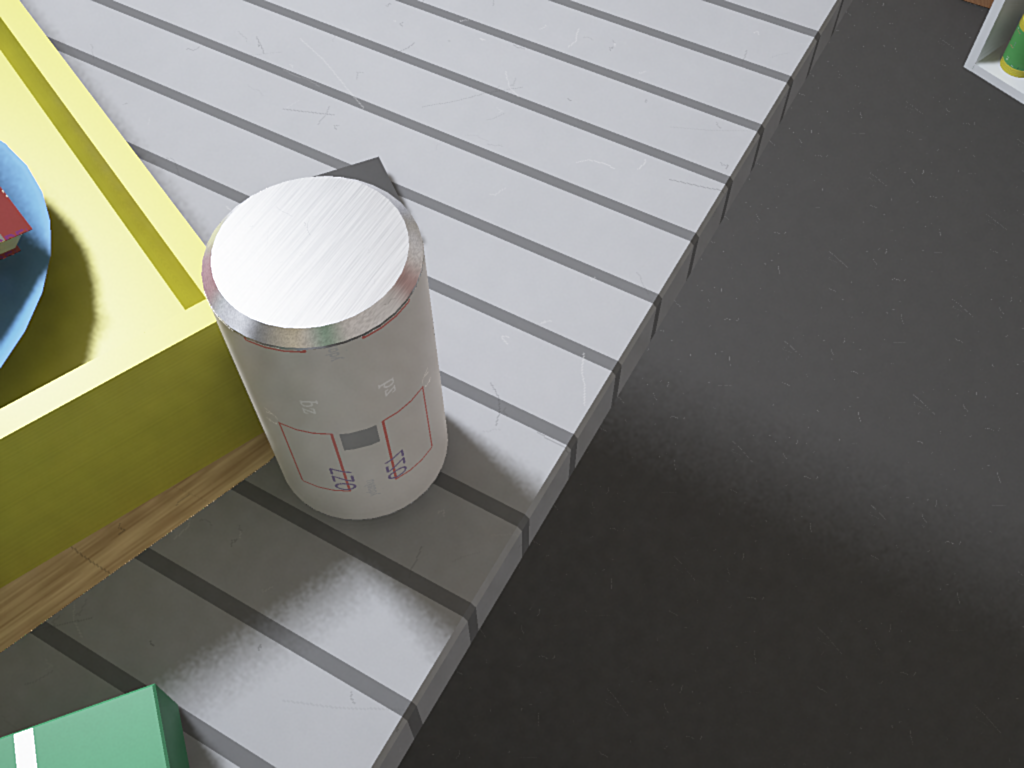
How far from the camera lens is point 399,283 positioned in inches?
11.32

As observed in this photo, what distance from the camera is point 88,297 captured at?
0.435 meters

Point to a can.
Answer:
[333,340]

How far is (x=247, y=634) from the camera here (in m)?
0.356

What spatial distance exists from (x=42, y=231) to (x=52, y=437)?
0.136m

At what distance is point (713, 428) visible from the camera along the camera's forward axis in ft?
4.628

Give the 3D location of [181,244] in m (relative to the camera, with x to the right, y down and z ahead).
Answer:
(-0.118, -0.050, 0.356)

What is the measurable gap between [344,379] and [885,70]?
1.774 metres

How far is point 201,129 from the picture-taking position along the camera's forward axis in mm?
495

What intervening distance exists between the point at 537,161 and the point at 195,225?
0.536 ft

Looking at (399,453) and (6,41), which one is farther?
(6,41)

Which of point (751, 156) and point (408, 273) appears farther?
point (751, 156)

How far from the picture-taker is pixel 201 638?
35.6 cm

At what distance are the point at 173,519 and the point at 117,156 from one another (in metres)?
0.140

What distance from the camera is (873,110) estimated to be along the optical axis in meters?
1.755

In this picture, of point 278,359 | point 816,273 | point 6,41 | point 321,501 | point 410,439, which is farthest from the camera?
point 816,273

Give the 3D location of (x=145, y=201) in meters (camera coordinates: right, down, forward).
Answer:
(-0.135, -0.067, 0.368)

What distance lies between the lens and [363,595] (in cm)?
36.4
